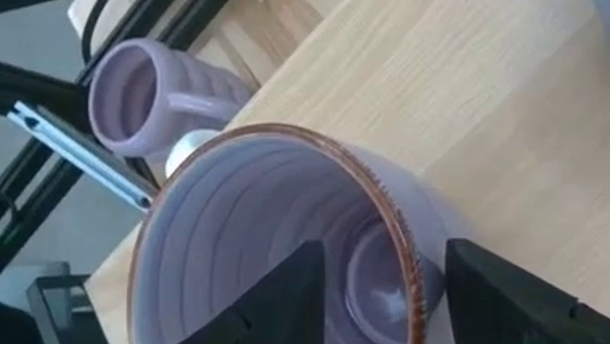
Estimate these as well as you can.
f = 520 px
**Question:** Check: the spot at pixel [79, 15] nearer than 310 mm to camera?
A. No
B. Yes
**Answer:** A. No

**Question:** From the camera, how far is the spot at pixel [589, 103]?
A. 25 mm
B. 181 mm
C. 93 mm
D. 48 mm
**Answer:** B. 181 mm

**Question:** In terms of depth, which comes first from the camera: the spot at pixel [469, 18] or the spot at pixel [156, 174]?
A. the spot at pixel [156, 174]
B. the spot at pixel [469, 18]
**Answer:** B. the spot at pixel [469, 18]

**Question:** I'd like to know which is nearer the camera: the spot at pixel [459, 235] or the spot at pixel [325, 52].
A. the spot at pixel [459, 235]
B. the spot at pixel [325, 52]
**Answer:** A. the spot at pixel [459, 235]

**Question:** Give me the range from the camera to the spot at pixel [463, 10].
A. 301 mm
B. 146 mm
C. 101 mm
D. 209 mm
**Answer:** D. 209 mm

